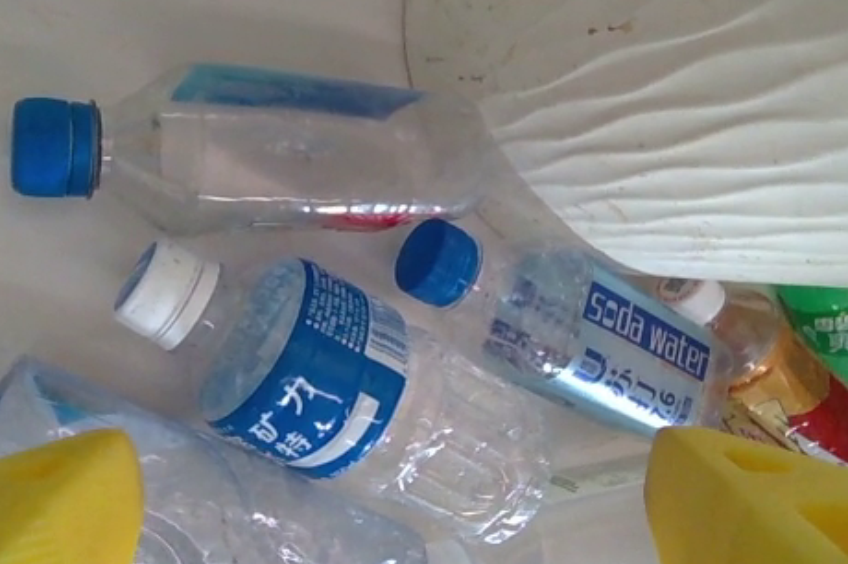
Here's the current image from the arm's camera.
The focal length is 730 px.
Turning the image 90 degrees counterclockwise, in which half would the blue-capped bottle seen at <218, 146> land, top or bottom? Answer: Bottom
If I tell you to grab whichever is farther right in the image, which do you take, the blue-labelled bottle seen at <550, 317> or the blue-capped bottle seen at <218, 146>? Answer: The blue-labelled bottle
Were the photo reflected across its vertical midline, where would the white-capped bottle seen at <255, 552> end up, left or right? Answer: Right
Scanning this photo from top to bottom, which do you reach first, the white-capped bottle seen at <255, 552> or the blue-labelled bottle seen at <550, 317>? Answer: The blue-labelled bottle
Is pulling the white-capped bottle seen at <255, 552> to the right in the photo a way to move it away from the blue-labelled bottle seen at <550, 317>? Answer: No
